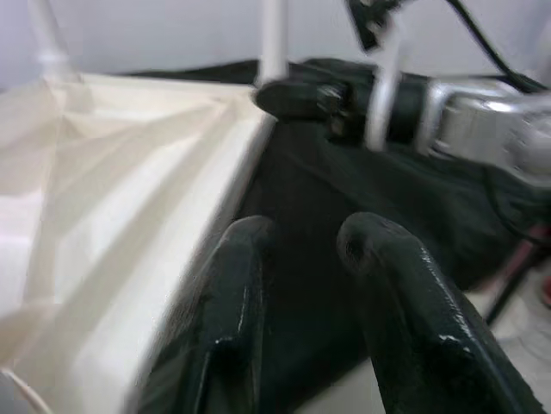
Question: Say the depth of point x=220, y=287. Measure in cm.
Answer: 6.3

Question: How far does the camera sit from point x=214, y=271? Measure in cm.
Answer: 6.7

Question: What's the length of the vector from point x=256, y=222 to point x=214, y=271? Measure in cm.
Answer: 2.4

